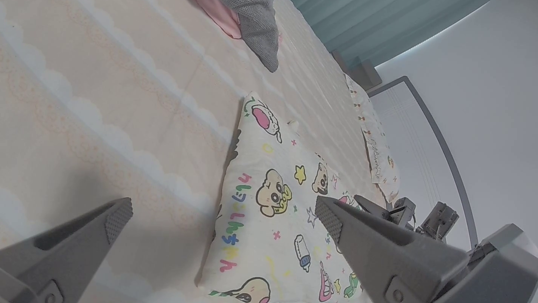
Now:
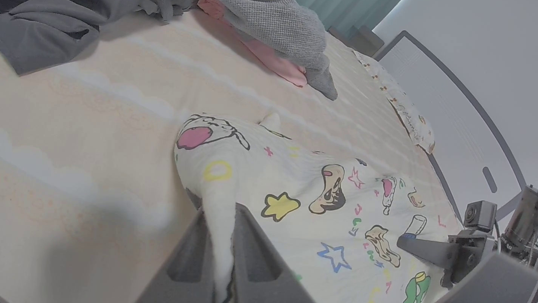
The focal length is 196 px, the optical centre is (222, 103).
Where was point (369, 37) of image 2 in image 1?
[369, 72]
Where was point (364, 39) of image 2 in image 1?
[364, 72]
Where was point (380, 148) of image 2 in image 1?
[312, 145]
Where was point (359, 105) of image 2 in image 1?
[311, 100]
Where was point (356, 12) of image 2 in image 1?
[364, 43]
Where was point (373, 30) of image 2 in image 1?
[376, 67]
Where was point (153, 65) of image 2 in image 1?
out of view
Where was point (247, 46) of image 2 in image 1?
out of view
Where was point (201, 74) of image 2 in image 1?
out of view
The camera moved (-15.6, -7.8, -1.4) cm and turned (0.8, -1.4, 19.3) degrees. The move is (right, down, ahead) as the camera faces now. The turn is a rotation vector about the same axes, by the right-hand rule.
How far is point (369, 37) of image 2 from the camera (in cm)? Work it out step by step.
Match in image 1: (369, 72)
Lens distortion: too large to triangulate
Depth ≈ 146.0 cm
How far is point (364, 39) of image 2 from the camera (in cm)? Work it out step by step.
Match in image 1: (364, 72)
Lens distortion: too large to triangulate
Depth ≈ 148.5 cm
